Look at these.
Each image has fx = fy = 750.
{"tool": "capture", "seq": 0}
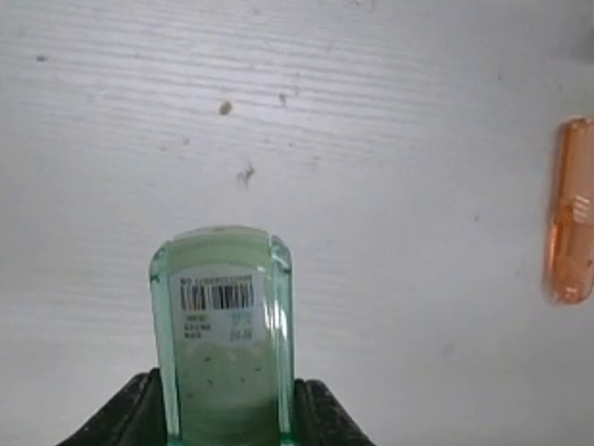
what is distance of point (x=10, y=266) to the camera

26.8 cm.

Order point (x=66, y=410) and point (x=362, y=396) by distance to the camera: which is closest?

Point (x=66, y=410).

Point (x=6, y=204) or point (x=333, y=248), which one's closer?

Point (x=6, y=204).

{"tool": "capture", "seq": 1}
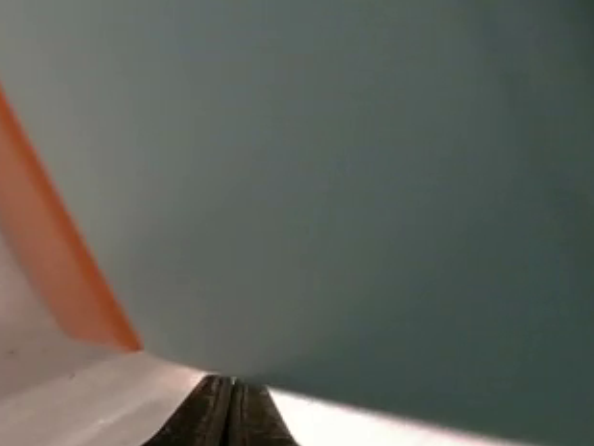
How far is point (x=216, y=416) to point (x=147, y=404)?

4.6 cm.

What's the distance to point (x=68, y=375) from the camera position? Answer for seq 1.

15.1 cm.

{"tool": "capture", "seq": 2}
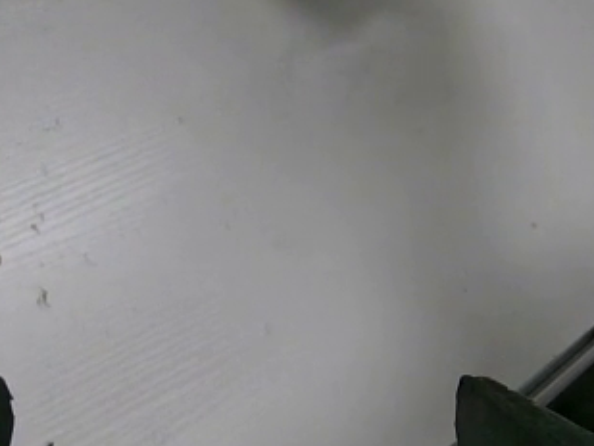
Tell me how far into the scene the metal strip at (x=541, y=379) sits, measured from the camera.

50.2 cm.

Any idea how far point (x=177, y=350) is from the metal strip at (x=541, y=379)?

26.1 cm.

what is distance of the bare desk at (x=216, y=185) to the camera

41.5 cm.

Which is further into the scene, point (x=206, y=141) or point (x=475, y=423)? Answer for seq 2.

Point (x=206, y=141).

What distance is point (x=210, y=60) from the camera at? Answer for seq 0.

29.9 cm.

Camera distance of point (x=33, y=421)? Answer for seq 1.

14.7 cm.

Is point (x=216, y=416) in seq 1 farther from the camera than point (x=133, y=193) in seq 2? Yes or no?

No.

